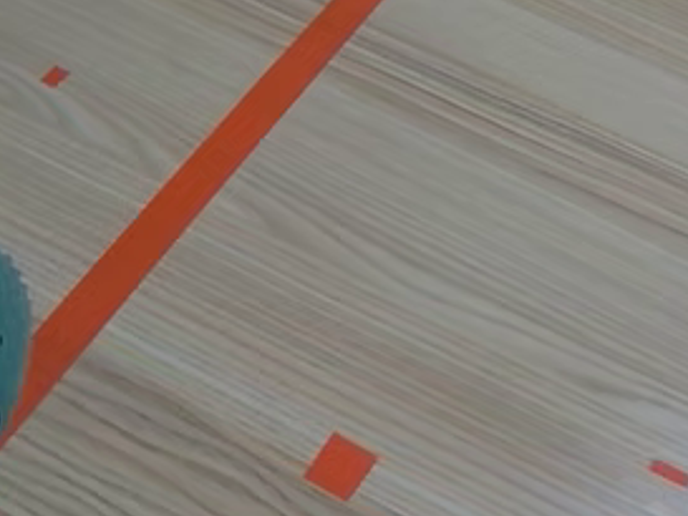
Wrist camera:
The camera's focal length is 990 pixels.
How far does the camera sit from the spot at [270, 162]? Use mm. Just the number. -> 427
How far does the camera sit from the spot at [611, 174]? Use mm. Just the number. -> 421
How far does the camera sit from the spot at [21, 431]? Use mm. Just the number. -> 368
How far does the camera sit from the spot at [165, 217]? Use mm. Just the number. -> 413
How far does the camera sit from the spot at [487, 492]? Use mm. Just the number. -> 351
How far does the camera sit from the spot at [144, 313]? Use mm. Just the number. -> 391
